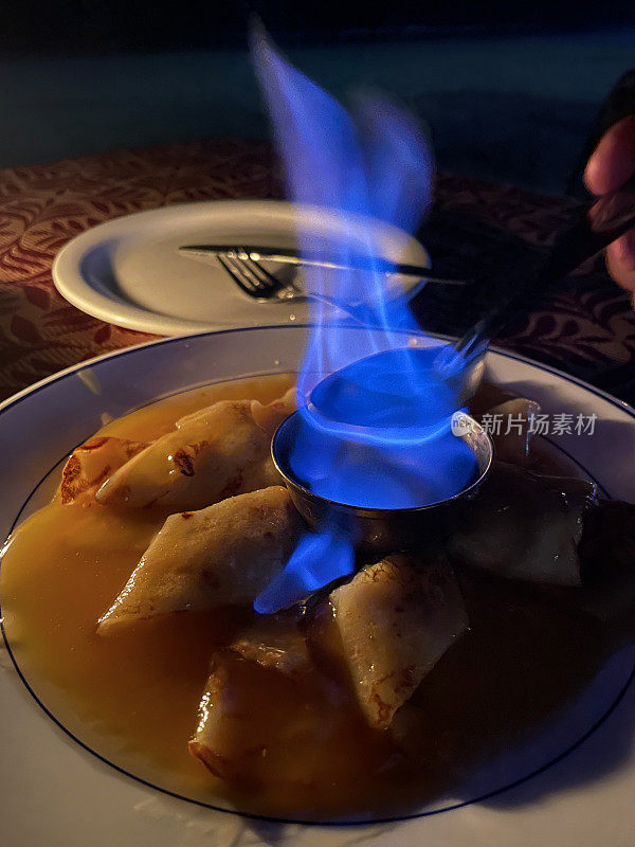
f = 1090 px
Prompt: Measure the width of the metal bowl at column 383, row 520 from the image. In meters, please. Just the number.
Response: 0.061

Prompt: The length of the white plate at column 199, row 286 is what, in meters? Just the number.
Response: 0.179

Prompt: Range to the metal bowl at column 383, row 520, in meters? Just the number.
Response: 0.365

Prompt: Which is closer to where the photo was taken from, the crepe at column 210, row 558 or the fork at column 275, row 285?
Response: crepe

